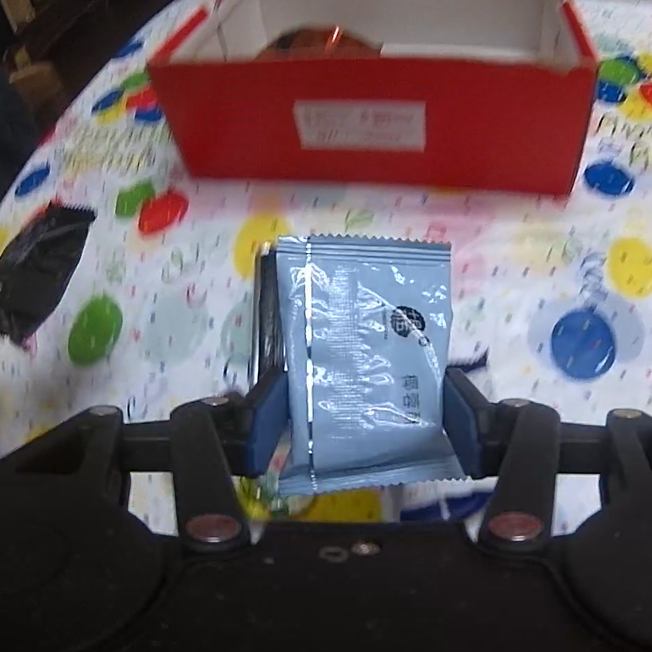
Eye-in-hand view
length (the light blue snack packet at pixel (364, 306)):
75 millimetres
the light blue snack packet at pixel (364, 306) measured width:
46 millimetres
